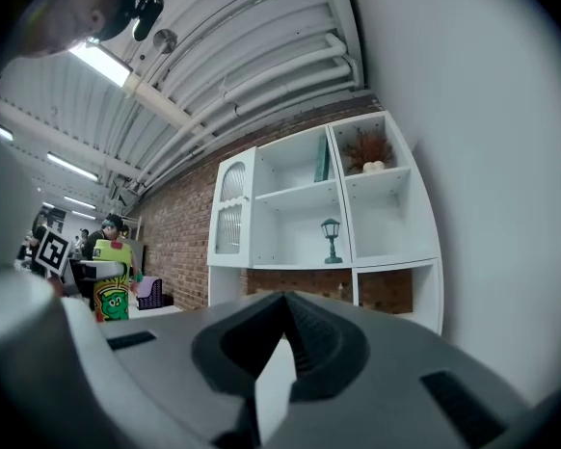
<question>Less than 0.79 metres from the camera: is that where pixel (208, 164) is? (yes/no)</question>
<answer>No.</answer>
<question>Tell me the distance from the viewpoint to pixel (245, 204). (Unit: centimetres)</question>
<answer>Roughly 68.9 centimetres.</answer>
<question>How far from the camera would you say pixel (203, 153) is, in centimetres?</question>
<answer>Roughly 166.1 centimetres.</answer>
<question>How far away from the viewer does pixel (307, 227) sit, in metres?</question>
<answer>Roughly 0.796 metres.</answer>
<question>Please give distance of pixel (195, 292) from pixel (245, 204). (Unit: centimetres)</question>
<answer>Roughly 112.1 centimetres.</answer>
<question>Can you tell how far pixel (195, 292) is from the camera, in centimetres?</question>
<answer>Roughly 121.6 centimetres.</answer>
